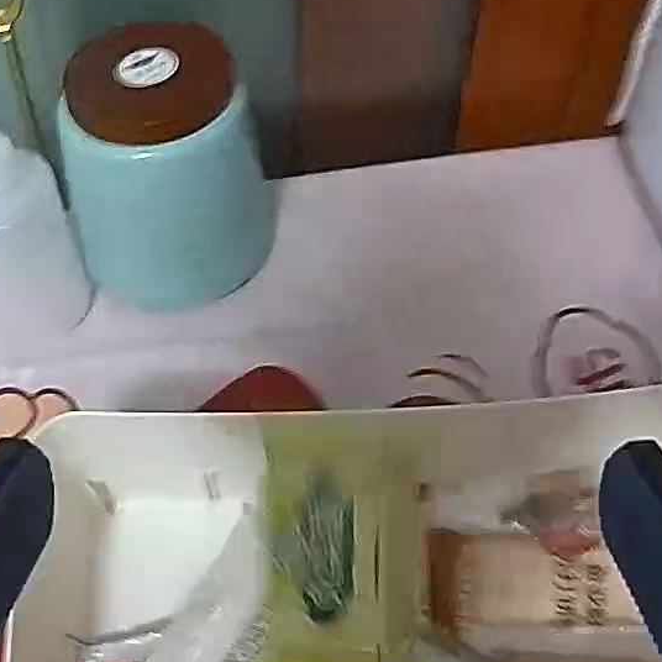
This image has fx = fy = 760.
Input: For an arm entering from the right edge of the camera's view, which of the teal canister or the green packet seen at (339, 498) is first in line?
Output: The green packet.
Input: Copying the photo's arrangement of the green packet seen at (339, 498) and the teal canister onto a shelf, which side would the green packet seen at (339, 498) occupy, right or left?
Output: Right.
